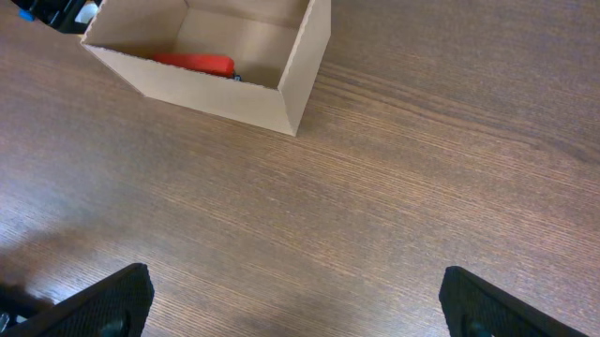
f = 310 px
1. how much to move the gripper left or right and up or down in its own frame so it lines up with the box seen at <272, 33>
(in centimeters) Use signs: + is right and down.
(-3.3, -6.7)
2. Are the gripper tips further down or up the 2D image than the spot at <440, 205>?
down
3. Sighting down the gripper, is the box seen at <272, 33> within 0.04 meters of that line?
no
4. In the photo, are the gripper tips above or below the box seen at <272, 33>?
below
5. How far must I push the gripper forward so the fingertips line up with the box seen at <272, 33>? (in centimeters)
33.0
